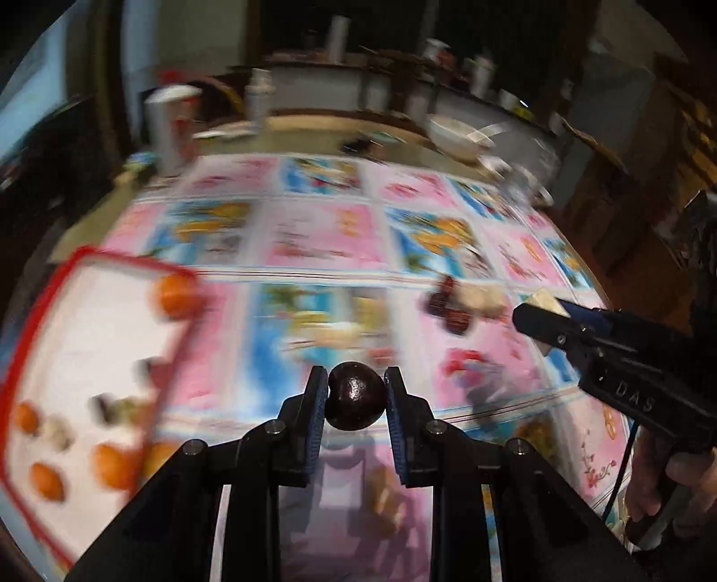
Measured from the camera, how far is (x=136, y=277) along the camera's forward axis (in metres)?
0.22

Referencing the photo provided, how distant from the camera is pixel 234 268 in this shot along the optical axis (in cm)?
25.6

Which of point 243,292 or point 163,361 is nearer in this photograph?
point 163,361

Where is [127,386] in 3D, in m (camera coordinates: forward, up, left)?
(0.159, -0.068, 0.184)

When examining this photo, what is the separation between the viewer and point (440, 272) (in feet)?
0.98

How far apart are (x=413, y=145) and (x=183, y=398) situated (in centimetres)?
69.0

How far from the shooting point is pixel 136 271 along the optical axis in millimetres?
218

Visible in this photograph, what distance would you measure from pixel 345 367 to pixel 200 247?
0.795ft

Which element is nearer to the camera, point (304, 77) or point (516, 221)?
point (516, 221)

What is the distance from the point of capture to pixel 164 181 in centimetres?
34.1

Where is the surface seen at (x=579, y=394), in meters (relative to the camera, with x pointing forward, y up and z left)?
(0.226, -0.105, -0.257)

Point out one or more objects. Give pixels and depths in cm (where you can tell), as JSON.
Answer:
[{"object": "tablecloth", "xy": [323, 241], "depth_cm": 29.8}, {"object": "red-rimmed tray", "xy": [85, 264]}, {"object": "dark date", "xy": [356, 395], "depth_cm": 10.3}]

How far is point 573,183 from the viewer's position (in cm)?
82.2

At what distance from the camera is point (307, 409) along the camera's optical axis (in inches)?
3.21

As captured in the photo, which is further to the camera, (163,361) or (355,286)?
(355,286)

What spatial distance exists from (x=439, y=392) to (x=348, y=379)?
13.7 cm

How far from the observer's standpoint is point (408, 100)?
3.638 feet

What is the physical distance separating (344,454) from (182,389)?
132 mm
